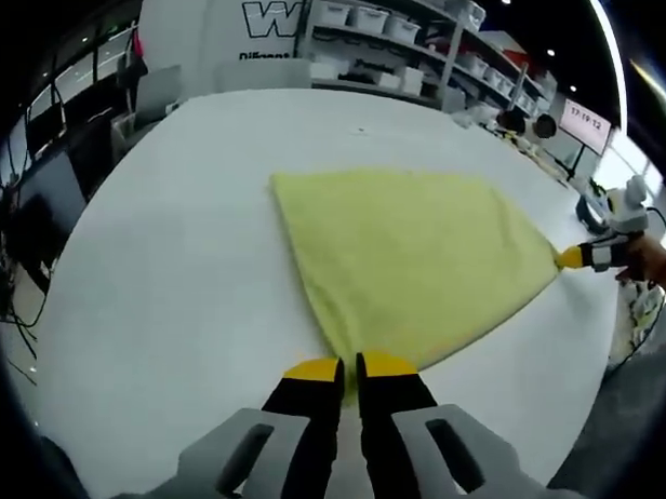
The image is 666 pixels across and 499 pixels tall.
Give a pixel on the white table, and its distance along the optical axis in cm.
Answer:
(176,264), 15.4 cm

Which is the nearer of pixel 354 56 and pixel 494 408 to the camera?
pixel 494 408

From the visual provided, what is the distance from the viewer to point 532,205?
353 millimetres

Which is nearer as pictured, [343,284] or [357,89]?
[343,284]

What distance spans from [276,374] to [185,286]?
9.2cm

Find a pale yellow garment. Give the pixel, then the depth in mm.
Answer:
(409, 258), 181 mm

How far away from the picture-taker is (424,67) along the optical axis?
82.12 inches

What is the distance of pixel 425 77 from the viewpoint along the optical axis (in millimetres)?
2144

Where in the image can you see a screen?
(591, 122)

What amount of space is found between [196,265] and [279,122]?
1.185 ft

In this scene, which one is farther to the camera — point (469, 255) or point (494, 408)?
point (469, 255)

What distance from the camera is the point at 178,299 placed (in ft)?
0.440

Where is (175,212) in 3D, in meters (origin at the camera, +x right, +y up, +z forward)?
(-0.162, 0.038, 0.193)

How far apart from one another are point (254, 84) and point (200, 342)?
3.457 ft

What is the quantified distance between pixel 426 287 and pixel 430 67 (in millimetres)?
3308

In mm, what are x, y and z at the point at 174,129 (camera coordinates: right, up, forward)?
(-363, 273, 375)

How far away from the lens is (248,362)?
11.6 centimetres

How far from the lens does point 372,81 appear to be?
1.749 meters

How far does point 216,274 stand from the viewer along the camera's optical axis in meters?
0.154

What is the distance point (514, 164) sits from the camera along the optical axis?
1.900 ft
